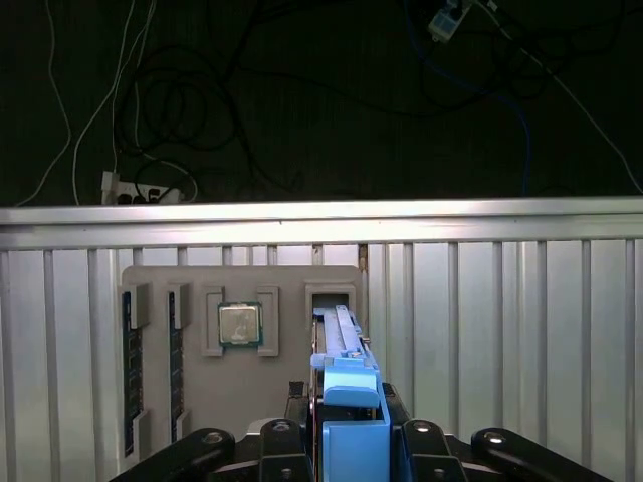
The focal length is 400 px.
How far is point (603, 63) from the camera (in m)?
1.161
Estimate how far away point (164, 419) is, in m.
0.339
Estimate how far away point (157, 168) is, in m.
1.167
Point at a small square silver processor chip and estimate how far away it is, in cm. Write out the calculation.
Position in the image: (239, 318)
Opposite edges: (239, 303), (239, 345)
Apparent size = 345 − 303 = 42 px
Physical size ≈ 3.5 cm
Distance = focal length × physical size ÷ apparent size = 400 × 3.5 ÷ 42 = 33.3 cm
